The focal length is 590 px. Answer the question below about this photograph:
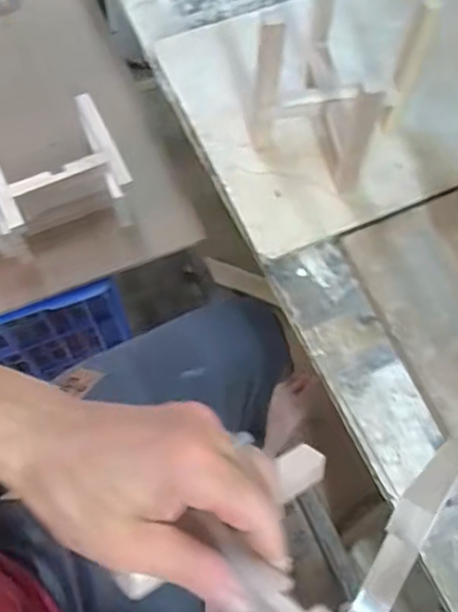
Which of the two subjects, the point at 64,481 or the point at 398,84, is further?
the point at 398,84

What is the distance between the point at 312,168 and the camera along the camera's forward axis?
614 millimetres

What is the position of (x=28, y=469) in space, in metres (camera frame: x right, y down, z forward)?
(-0.094, 0.077, 0.278)

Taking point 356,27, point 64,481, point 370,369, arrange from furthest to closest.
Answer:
1. point 356,27
2. point 370,369
3. point 64,481

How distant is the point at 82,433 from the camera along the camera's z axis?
282 mm

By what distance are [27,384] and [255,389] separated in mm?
298

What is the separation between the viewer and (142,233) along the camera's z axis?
2.671 ft

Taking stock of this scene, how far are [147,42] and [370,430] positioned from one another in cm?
47.6

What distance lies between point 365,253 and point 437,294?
78 millimetres

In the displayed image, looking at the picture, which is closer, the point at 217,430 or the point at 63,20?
the point at 217,430

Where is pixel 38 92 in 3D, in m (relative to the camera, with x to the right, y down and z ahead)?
(-0.324, -0.363, 1.002)

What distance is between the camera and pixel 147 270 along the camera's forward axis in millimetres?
1233

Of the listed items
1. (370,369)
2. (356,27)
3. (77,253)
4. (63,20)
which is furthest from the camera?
(63,20)

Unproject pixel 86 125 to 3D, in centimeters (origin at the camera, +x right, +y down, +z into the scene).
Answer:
(-18.4, -23.3, 75.8)

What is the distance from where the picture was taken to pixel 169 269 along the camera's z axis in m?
1.24

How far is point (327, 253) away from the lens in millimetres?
579

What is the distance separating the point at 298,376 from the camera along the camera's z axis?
0.99 metres

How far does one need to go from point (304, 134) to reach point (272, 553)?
1.386 feet

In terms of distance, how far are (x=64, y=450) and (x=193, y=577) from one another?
0.09 m

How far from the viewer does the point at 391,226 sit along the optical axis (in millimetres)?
579

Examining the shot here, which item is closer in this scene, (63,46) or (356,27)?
(356,27)

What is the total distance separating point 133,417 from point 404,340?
31.1 centimetres

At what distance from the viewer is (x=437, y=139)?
0.63 meters
